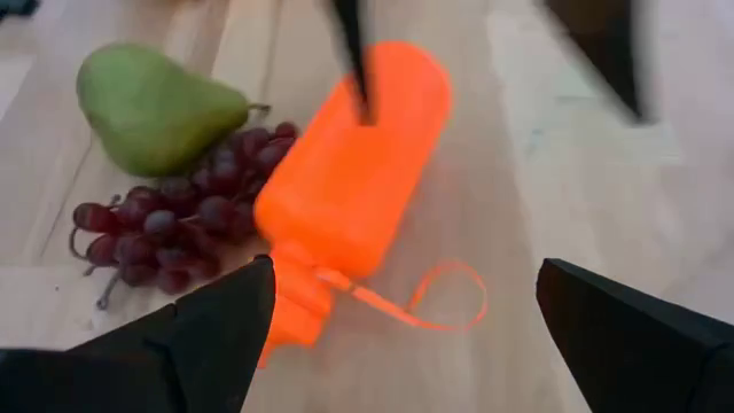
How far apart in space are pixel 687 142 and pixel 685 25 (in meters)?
0.15

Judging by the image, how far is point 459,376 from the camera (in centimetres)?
20.6

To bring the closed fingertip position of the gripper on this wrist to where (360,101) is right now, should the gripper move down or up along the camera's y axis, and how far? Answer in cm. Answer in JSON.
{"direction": "up", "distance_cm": 6.3}

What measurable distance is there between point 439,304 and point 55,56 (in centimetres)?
35.6

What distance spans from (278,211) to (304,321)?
0.170 ft

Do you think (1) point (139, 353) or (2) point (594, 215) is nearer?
(1) point (139, 353)

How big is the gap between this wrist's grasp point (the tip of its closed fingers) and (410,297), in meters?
0.12

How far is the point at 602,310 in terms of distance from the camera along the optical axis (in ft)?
0.26

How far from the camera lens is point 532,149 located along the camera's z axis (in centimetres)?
27.8

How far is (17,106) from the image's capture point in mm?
273

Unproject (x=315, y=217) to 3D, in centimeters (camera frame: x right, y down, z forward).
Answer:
(-2.5, 0.5, 17.1)

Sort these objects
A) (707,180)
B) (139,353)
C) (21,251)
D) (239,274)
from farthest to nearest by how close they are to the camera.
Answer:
(707,180)
(21,251)
(239,274)
(139,353)

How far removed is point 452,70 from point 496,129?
0.219ft

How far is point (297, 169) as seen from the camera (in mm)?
179

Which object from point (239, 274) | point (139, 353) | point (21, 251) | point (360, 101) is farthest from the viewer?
point (21, 251)

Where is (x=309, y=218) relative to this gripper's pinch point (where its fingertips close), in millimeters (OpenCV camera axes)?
(-38, -13, 62)

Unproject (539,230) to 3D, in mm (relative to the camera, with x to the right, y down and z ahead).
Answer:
(115, 16, 249)

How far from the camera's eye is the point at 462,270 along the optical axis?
0.769ft

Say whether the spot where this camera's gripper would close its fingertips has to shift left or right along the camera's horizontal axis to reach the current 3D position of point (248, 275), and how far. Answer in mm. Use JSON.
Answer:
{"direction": "left", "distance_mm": 40}

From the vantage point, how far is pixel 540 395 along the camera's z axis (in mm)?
204

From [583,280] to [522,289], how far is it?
0.16 meters

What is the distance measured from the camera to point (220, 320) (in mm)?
74

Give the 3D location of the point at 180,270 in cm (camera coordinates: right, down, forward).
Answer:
(-10.7, 3.6, 20.8)

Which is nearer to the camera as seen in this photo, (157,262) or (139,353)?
(139,353)

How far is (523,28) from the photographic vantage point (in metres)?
0.34

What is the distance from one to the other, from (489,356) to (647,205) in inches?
6.44

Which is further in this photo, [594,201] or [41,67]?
[41,67]
